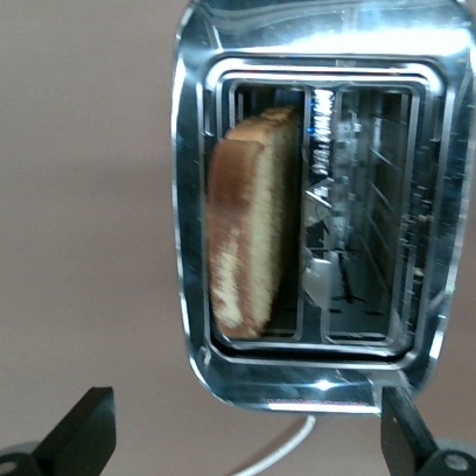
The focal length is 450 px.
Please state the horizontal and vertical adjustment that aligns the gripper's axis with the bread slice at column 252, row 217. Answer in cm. left 0.1 and up 6.3
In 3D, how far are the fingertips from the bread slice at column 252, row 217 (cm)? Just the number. 7.2
